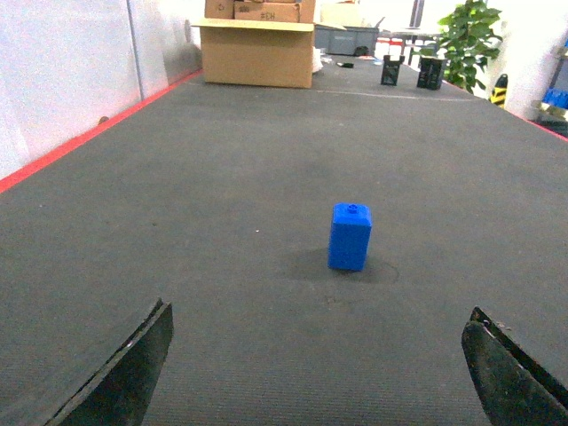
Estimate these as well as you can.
- the blue crate at (351, 222) length: 3.2 inches
- width of the blue crate at (351, 222) in scene: 1.8 inches
- the blue crate at (351, 222) z distance from camera: 16.2 inches
